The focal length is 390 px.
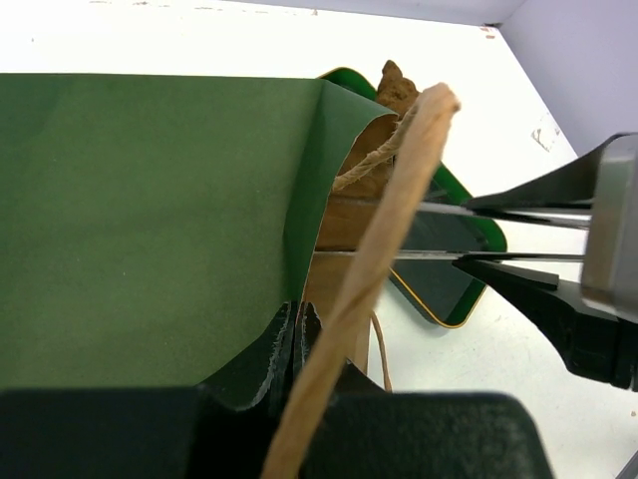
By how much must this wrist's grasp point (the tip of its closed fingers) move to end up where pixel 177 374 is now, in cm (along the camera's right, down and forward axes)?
(-6.1, 3.8, 3.4)

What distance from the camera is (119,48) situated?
389mm

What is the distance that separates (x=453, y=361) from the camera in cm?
41.2

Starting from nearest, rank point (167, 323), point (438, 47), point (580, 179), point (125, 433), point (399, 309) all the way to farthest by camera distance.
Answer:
point (125, 433), point (580, 179), point (167, 323), point (399, 309), point (438, 47)

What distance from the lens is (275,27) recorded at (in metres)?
0.500

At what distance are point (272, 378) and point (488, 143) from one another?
61.4 cm

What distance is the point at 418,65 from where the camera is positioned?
604 millimetres

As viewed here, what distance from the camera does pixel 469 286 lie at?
1.501 feet

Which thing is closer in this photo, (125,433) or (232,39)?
(125,433)

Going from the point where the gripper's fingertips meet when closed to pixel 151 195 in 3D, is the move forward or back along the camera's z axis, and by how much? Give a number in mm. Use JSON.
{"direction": "forward", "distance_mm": 61}

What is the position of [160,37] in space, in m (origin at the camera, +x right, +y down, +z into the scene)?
(-0.178, -0.222, 0.416)

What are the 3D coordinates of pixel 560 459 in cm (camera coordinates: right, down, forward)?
(25.8, 23.8, 42.1)

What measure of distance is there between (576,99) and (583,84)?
0.027 metres

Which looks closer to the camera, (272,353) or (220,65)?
(272,353)

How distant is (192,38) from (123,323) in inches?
14.52

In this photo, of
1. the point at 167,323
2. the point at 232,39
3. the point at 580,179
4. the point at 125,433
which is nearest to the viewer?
the point at 125,433

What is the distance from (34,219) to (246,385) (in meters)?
0.188

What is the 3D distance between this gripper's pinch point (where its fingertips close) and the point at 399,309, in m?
0.277

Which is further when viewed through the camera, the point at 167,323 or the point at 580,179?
the point at 167,323

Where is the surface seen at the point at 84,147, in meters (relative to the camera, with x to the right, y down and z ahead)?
(-0.132, -0.052, 0.210)

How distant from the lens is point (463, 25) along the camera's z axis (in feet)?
2.368

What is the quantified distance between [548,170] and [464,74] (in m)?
0.215

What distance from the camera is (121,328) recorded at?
18.7 cm

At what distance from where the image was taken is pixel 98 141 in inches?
8.35

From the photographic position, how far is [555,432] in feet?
1.422

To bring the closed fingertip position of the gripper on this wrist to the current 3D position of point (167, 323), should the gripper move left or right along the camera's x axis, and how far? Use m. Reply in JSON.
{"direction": "left", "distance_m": 0.069}

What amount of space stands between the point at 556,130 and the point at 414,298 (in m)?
0.535
